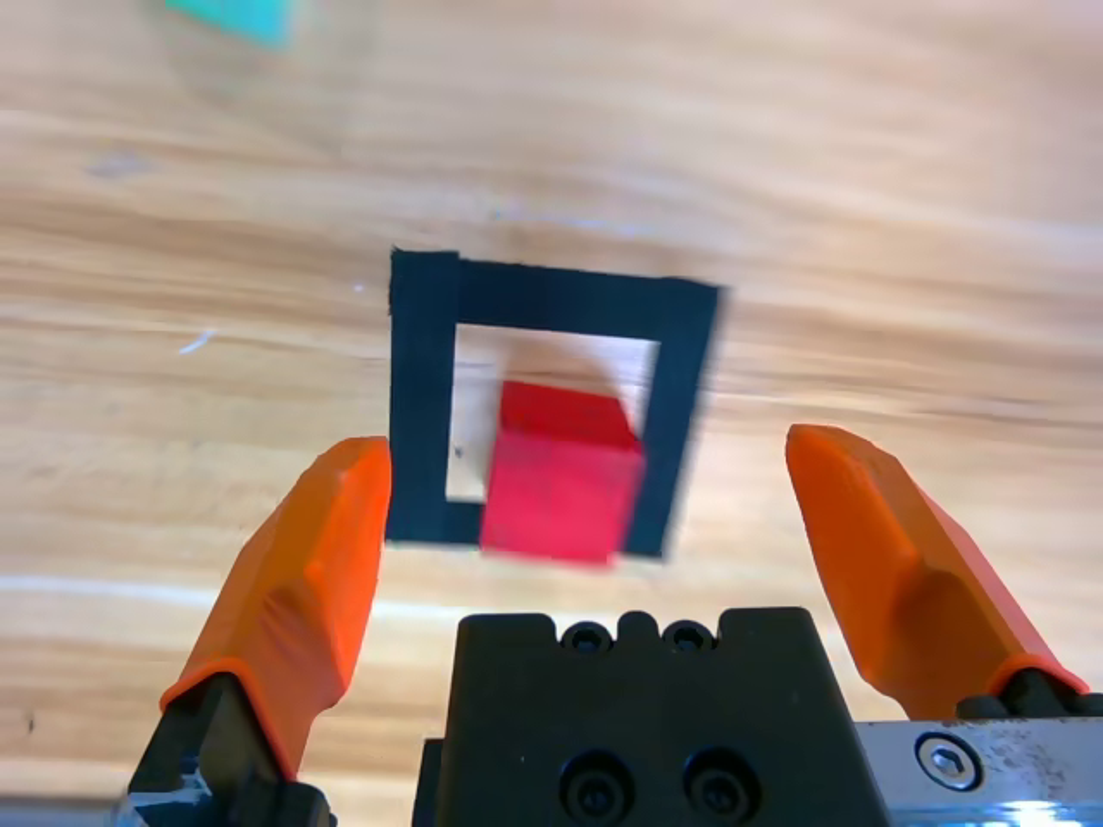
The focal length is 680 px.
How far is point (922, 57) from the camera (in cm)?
18.5
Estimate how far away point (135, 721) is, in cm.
26.9
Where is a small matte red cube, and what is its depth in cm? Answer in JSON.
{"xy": [569, 455], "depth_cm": 18.5}
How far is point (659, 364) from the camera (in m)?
0.218
